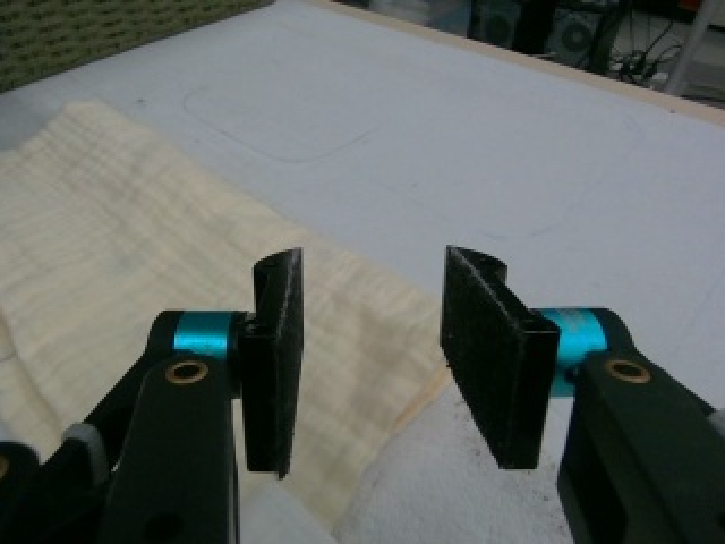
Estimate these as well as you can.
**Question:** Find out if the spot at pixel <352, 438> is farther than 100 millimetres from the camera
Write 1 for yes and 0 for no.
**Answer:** 1

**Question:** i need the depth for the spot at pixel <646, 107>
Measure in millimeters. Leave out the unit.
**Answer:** 355

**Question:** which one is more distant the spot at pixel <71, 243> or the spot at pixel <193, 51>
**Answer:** spot at pixel <193, 51>

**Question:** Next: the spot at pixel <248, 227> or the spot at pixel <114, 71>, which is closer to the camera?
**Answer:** spot at pixel <248, 227>

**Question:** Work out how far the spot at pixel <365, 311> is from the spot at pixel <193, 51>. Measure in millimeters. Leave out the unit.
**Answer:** 346

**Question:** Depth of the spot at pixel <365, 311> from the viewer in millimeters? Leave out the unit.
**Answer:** 216

